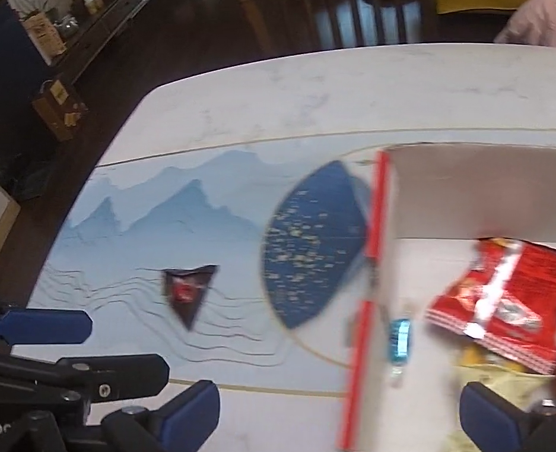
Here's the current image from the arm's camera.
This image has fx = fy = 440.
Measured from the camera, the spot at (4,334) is 7.4 in away.
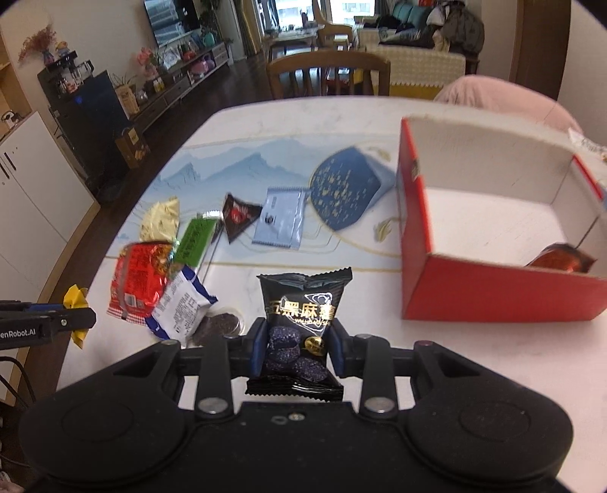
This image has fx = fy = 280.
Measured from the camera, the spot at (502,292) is 7.4 in away.
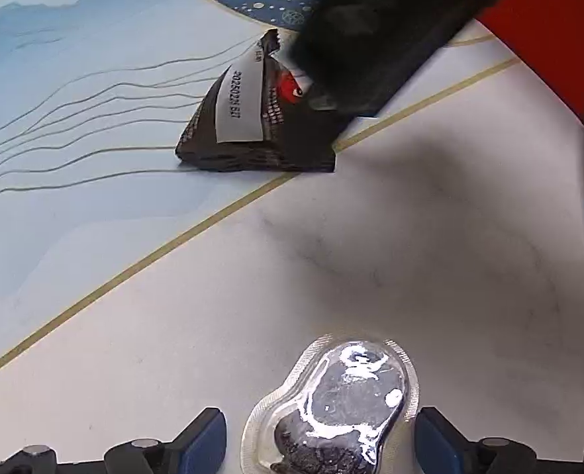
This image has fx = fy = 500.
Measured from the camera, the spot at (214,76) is 9.1 in away.
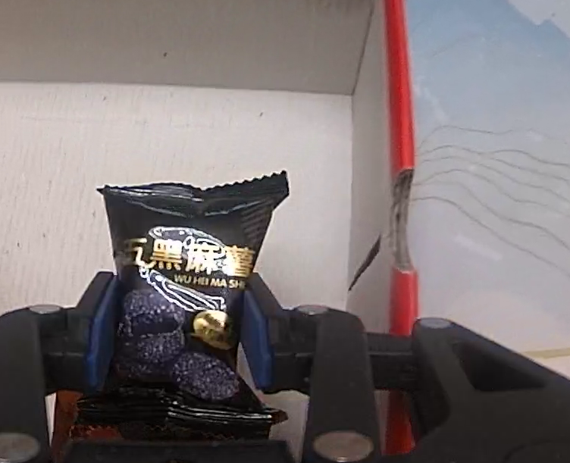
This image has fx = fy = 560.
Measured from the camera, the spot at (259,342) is 4.4 in away.
